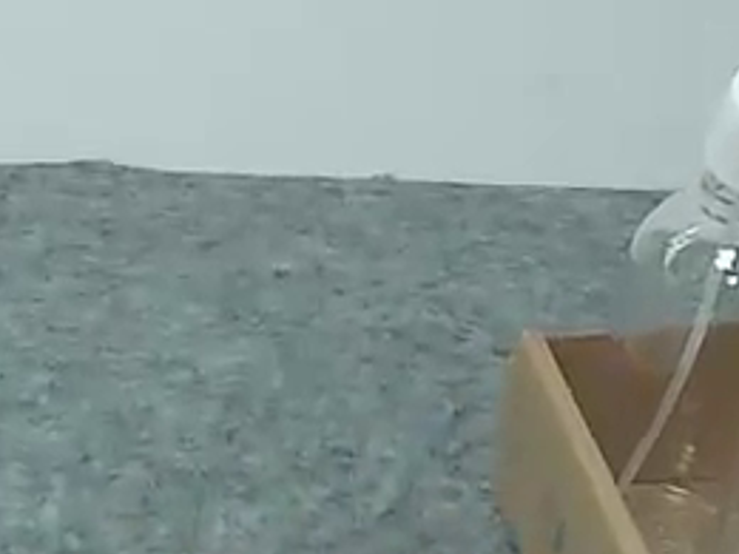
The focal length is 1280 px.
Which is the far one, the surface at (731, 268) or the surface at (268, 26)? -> surface at (268, 26)
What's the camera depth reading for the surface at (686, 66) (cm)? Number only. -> 48.1
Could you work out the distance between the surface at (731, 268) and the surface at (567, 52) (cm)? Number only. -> 20.2
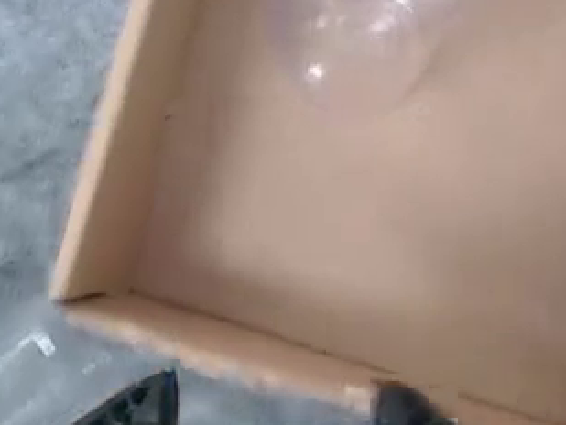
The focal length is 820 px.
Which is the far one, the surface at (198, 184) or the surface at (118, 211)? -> surface at (198, 184)
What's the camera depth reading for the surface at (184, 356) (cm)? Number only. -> 17.3
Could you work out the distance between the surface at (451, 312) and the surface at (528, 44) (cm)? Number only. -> 7.7
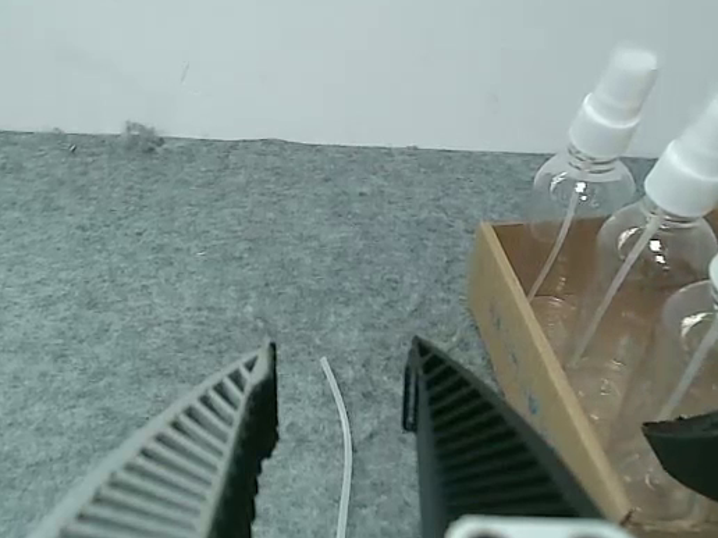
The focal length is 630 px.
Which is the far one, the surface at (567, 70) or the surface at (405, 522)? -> surface at (567, 70)
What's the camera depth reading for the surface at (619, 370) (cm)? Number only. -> 28.4
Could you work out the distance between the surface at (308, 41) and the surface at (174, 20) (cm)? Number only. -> 9.8
